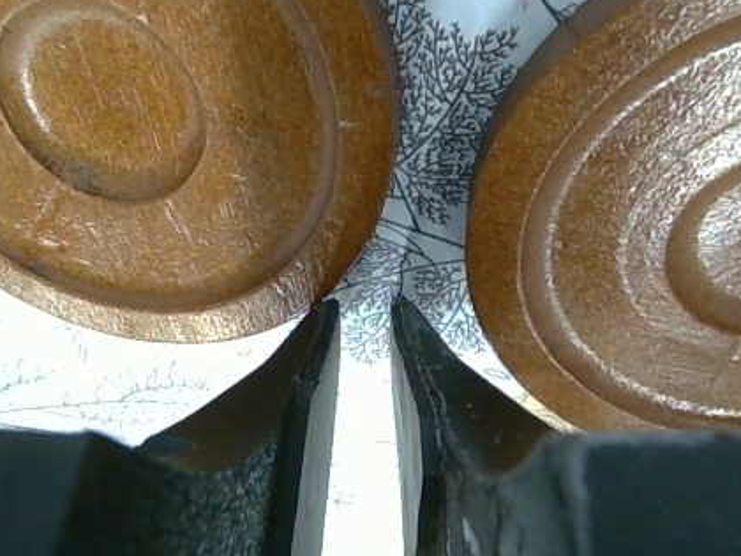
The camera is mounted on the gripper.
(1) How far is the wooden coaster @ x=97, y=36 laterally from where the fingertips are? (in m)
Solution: left by 0.045 metres
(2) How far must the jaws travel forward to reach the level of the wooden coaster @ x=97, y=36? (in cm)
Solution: approximately 1.8 centimetres
